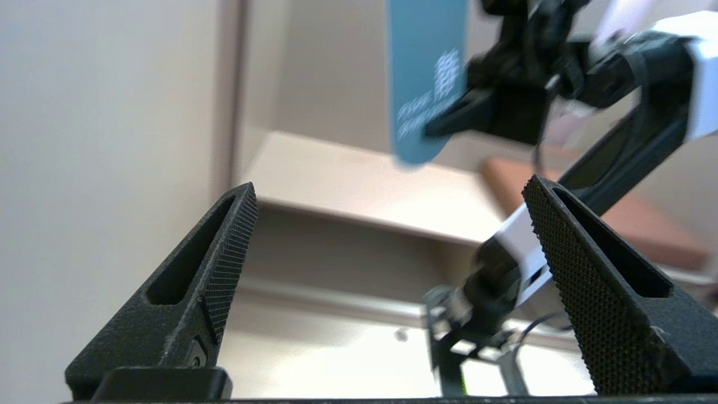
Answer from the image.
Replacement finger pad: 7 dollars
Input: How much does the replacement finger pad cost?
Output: 7 dollars
Input: Where along the depth axis is the spot located at (426, 72), counting from the camera? (in meters) Answer in JSON.
Output: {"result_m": 0.23}
Input: Which has more distance from the camera: pixel (662, 245) or pixel (401, 295)? Answer in JSON.
Output: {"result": "pixel (401, 295)"}
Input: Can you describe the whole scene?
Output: Two dark, textured gripper fingers frame the bottom of the view. Behind them, out of focus, are a black and white robot arm, a blue item with pale markings, and a beige ledge. A pale surface fills the left side, and a reddish-brown shape sits at the right.
Input: Pixel (300, 115) nearer to the lens than pixel (446, 67)? Answer in JSON.
Output: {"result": false}
Input: Measure the straight-line distance from pixel (662, 245) to pixel (401, 295). (in meters) Answer in JSON.
Output: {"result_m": 0.82}
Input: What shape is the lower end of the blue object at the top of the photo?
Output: Rounded
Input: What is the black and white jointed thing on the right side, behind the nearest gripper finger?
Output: It looks like a robot arm.
